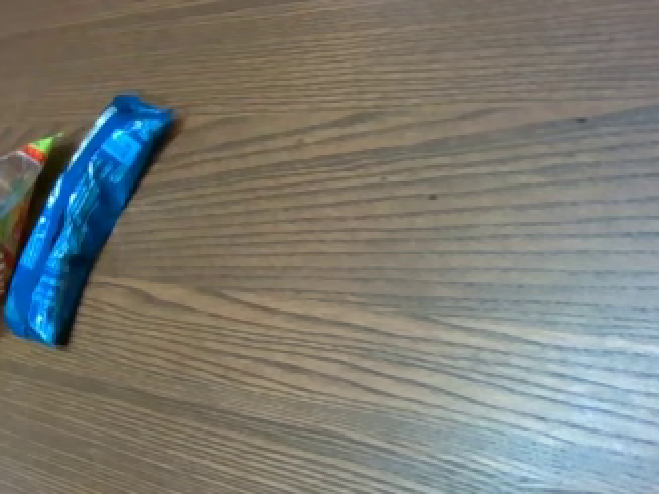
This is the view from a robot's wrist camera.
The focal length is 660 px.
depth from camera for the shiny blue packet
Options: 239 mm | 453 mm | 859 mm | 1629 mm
453 mm
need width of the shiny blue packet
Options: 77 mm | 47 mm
47 mm
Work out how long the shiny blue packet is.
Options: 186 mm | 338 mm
186 mm
